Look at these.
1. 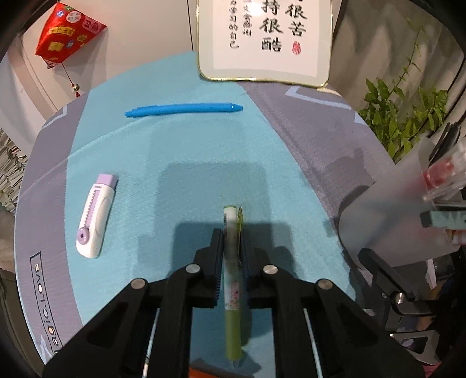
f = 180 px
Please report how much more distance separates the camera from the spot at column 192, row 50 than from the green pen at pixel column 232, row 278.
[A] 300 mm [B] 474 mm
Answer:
A
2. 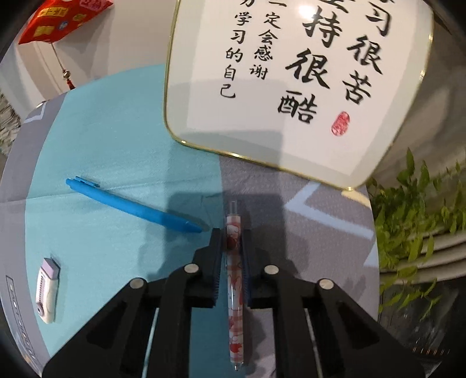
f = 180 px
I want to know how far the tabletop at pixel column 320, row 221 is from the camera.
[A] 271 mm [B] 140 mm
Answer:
B
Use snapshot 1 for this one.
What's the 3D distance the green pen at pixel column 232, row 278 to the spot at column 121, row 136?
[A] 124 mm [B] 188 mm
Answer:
B
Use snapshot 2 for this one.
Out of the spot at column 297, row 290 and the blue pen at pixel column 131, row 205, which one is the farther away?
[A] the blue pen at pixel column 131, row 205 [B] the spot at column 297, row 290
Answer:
A
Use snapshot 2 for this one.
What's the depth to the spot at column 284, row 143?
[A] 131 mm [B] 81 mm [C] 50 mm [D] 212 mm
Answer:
A
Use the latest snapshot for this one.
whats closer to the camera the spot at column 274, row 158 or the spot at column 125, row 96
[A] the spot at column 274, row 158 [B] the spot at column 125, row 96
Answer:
A
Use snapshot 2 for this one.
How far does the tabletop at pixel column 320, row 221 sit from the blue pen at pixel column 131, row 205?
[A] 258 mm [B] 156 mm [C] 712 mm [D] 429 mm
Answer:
B
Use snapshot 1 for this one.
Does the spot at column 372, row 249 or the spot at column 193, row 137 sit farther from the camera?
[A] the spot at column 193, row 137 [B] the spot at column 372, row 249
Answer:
A
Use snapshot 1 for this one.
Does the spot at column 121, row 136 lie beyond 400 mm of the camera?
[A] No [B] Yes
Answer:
A
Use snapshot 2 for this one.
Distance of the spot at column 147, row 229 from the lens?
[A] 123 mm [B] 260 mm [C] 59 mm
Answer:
A
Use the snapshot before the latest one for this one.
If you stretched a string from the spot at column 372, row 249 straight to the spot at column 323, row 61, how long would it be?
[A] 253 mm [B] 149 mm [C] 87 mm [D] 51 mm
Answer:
A
